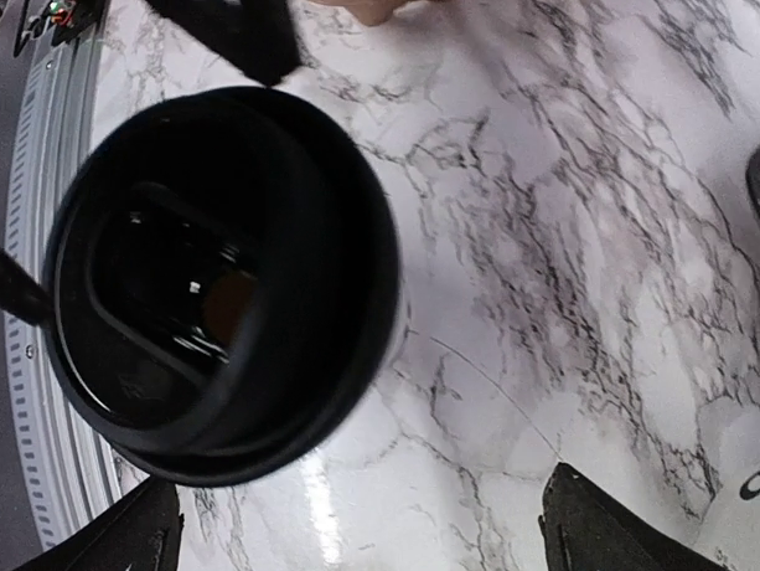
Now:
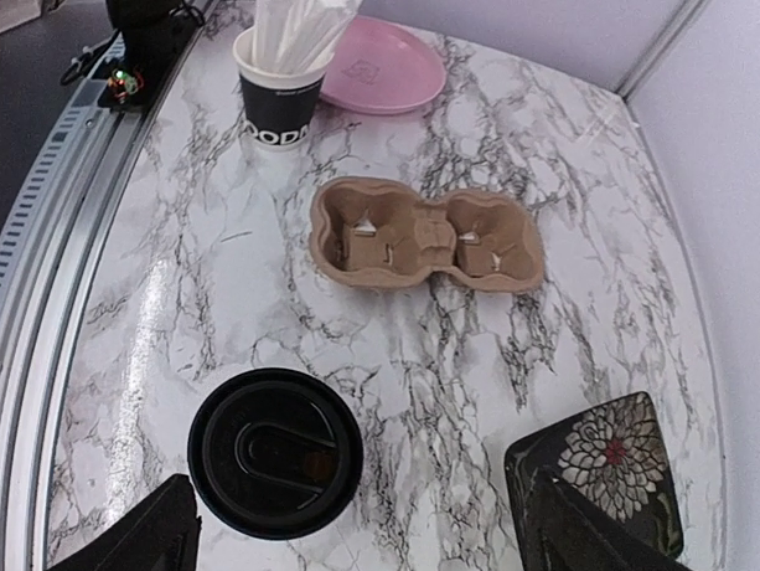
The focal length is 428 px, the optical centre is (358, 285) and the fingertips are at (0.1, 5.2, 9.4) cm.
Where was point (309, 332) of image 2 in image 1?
[359, 105]
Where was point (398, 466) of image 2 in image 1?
[582, 257]
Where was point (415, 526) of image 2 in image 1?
[644, 359]
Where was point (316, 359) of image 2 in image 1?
[384, 136]
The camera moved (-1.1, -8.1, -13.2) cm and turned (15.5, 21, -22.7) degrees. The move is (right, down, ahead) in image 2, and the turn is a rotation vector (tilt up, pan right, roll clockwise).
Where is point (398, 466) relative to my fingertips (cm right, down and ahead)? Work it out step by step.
Match in image 1: (582, 257)
Lens distortion: too large to triangulate
Depth by eye ≈ 31.2 cm
Right of the camera ≈ 3.1 cm
Down from the camera ≈ 14.0 cm
From the fingertips = (right, down, depth) − fingertips = (3.1, 14.0, 31.2) − (0.1, 5.2, 9.4) = (3.0, 8.8, 21.8) cm
Between the fingers? no
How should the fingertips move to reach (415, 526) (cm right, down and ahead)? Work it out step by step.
Match in image 1: (644, 359)
Lens distortion: too large to triangulate
Depth by eye ≈ 29.4 cm
Right of the camera ≈ 4.5 cm
Down from the camera ≈ 18.7 cm
From the fingertips = (right, down, depth) − fingertips = (4.5, 18.7, 29.4) − (0.1, 5.2, 9.4) = (4.4, 13.5, 20.0) cm
Between the fingers? no
